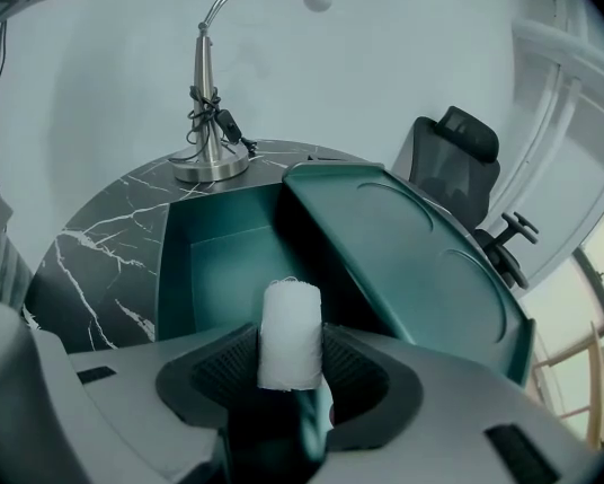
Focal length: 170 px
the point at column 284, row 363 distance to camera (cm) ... 9.3
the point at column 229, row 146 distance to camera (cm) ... 28.5
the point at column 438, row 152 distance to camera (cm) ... 66.1
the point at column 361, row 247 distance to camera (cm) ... 11.3
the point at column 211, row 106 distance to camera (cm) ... 19.7
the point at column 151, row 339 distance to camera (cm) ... 9.2
